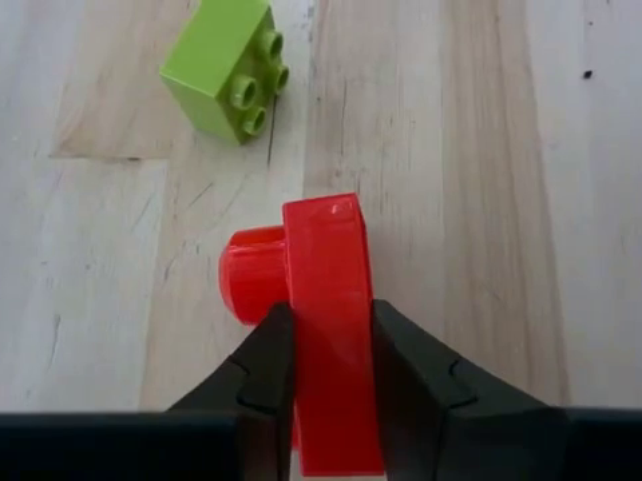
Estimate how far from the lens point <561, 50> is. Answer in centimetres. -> Looks like 12.2 cm.
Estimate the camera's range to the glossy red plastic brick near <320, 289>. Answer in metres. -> Roughly 0.097 m from the viewpoint.
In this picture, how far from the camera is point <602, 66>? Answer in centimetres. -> Point <602, 66> sits about 12.1 cm away.
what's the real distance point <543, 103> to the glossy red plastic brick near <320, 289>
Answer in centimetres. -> About 8.0 cm, straight-line.
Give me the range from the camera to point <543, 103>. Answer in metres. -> Approximately 0.120 m.
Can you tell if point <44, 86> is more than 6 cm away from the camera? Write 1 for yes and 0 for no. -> 1
